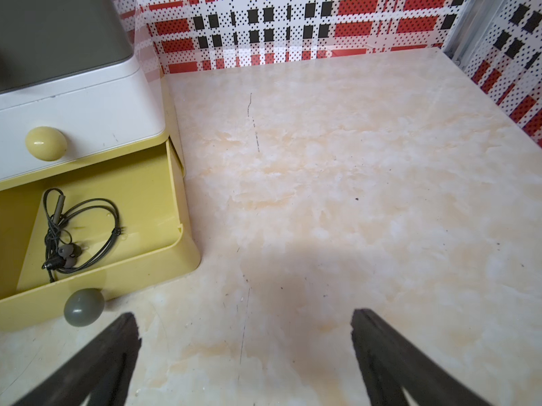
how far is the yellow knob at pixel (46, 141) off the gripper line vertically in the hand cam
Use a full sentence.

In the gripper's frame, the yellow knob at pixel (46, 141) sits relative to its pointing line, up or down, at 41 millimeters up.

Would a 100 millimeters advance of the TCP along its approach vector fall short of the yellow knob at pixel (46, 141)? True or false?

true

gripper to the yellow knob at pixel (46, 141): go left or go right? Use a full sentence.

Measured against the claw, the yellow knob at pixel (46, 141) lies left.

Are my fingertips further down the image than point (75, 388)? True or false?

False.

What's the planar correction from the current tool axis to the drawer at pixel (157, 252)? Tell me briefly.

Move 73 millimeters to the left and 33 millimeters down.

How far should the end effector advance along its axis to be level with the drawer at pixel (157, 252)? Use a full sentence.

Counting only the direction the gripper points, the drawer at pixel (157, 252) is ahead of the jaw tips by 87 millimeters.

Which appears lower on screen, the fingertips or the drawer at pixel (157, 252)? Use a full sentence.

In the camera image, the fingertips appear lower than the drawer at pixel (157, 252).

